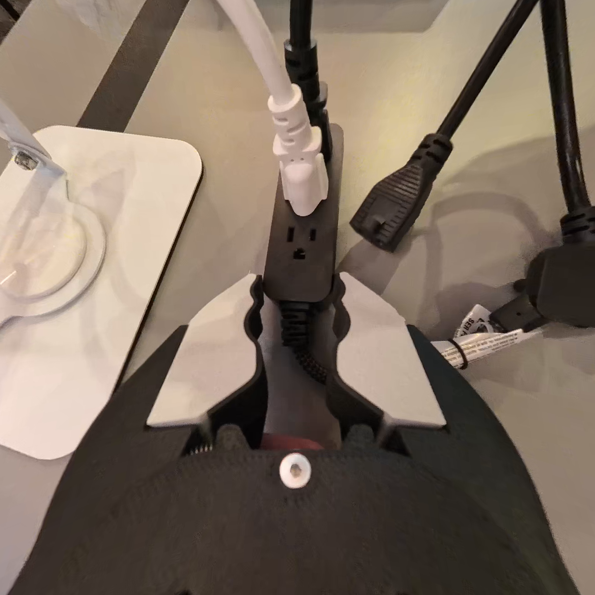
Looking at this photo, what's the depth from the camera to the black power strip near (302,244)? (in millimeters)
It's roughly 138 mm from the lens.
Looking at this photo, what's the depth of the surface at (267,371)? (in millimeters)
It's roughly 147 mm from the lens.
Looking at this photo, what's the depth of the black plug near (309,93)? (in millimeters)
It's roughly 112 mm from the lens.
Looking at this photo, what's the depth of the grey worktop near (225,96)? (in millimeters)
It's roughly 209 mm from the lens.
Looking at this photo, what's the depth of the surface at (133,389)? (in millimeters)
It's roughly 69 mm from the lens.
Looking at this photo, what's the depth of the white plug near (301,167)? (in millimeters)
It's roughly 118 mm from the lens.
